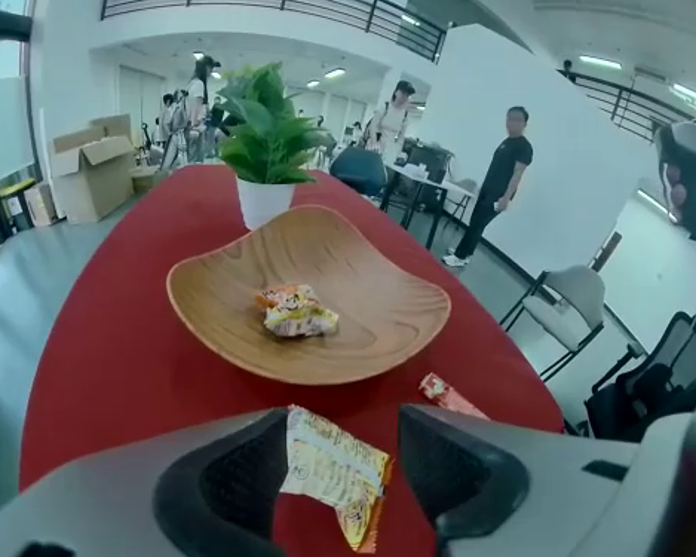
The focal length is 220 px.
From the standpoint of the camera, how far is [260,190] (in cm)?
35.1

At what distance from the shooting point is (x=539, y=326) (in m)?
1.91

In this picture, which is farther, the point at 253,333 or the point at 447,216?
the point at 447,216

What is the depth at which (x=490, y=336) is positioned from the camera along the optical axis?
1.077 ft

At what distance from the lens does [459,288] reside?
0.42m

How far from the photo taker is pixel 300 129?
320 millimetres

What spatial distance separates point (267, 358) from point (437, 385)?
17.8 centimetres

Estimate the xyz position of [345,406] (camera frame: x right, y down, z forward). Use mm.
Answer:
(-2, 121, 193)

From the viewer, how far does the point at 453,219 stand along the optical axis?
12.226 ft

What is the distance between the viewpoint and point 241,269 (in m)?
0.25

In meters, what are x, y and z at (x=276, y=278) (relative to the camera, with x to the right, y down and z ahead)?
(-0.092, -0.001, 0.282)

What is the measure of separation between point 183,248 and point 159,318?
159mm

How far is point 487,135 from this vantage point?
9.977 feet

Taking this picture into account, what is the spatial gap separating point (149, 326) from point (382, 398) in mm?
274

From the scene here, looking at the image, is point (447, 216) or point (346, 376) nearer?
point (346, 376)

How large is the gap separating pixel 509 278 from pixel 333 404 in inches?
127.39

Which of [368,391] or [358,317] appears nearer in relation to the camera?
[368,391]

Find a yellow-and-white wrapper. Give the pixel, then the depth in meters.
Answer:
(328, 461), 0.127 meters
